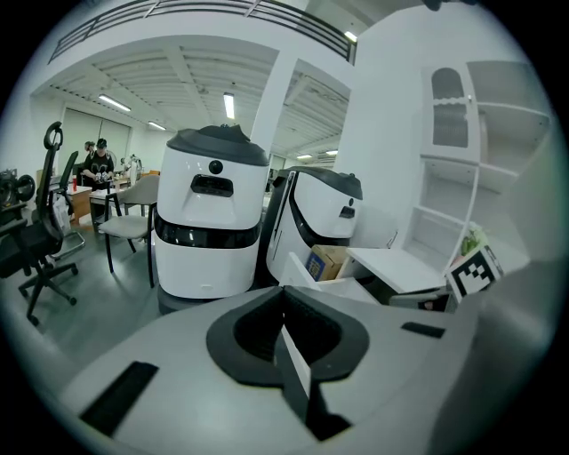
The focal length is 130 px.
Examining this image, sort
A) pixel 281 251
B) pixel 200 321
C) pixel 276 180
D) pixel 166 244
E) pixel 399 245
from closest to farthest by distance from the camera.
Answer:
1. pixel 200 321
2. pixel 166 244
3. pixel 399 245
4. pixel 281 251
5. pixel 276 180

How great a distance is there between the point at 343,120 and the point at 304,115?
882 millimetres

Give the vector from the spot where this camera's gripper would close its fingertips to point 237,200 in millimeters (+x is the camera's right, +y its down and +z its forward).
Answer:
(-203, -158, 442)

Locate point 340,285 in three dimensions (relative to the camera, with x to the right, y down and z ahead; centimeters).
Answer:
(21.9, 23.3, 46.2)

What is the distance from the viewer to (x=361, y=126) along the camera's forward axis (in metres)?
1.076

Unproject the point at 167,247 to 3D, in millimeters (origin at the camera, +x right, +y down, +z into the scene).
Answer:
(-514, 101, 482)

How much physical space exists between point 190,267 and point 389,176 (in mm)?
1388

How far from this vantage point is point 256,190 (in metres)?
0.596

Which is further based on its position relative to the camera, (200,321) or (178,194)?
(178,194)

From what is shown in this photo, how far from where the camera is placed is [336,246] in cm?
64.3

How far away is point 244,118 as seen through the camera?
3020mm

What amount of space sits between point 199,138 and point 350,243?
1.258m

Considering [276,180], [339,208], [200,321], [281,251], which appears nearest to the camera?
[200,321]

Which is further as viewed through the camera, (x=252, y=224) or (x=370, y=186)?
(x=370, y=186)

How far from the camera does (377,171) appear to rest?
0.929 metres

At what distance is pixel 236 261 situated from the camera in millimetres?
637

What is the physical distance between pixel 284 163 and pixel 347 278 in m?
4.982

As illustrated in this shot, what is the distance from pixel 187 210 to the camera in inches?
18.54

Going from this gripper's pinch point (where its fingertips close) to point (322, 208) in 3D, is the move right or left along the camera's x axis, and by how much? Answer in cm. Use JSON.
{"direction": "right", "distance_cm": 21.7}

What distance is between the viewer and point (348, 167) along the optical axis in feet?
4.100

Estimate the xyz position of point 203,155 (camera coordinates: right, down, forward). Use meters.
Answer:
(-0.303, -0.264, 0.427)

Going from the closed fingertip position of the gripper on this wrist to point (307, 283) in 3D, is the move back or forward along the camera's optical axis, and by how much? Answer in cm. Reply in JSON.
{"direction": "forward", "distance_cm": 15.2}

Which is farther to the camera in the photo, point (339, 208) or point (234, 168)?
point (339, 208)

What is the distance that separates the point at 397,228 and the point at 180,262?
1279mm

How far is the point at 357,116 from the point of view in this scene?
3.647 feet

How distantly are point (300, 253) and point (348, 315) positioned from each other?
2.504 ft

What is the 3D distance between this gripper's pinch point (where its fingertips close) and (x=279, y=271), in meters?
0.850
